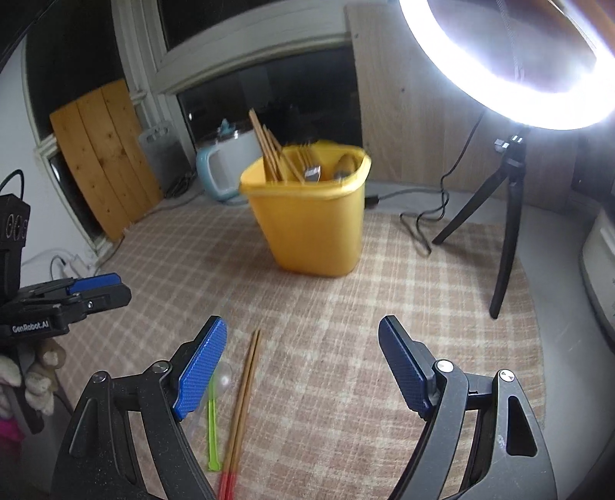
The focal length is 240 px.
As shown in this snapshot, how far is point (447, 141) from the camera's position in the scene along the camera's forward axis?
36.8cm

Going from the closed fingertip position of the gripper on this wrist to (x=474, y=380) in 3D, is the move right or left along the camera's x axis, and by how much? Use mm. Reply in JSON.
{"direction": "right", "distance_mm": 62}

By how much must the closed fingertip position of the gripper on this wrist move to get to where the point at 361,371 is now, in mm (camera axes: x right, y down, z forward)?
(58, 81, 86)

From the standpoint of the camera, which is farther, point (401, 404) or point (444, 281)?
point (444, 281)

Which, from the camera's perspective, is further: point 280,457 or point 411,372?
point 280,457

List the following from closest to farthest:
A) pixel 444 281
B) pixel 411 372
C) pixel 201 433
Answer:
pixel 411 372
pixel 201 433
pixel 444 281

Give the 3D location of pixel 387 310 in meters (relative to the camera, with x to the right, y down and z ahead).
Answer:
(0.098, 0.064, 0.262)

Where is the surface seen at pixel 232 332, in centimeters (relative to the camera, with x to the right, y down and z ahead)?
(-8.8, 9.6, 27.5)

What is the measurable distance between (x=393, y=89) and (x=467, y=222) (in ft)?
0.94

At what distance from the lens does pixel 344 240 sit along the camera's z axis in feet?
0.87

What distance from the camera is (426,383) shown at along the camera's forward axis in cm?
6.4

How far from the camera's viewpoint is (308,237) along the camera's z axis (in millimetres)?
267

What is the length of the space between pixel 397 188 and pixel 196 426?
52.2 cm

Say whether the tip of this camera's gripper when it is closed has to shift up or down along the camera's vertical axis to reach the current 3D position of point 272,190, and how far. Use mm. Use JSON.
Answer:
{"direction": "up", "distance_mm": 101}

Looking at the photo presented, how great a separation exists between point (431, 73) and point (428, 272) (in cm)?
37.1

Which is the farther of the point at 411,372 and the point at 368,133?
the point at 368,133

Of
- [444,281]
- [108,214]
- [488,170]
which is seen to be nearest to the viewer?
[444,281]

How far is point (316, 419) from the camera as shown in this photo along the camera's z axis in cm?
18.7

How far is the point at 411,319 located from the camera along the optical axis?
9.65 inches

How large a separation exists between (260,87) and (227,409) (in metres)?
0.70

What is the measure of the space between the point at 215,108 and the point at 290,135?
0.27 metres

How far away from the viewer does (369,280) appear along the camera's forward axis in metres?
0.30

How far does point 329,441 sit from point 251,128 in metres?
0.56

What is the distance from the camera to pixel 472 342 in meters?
0.20

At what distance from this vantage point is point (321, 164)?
0.30 meters

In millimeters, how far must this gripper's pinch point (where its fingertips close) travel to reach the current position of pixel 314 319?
148

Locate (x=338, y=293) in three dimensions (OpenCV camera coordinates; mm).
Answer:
(43, 47, 294)
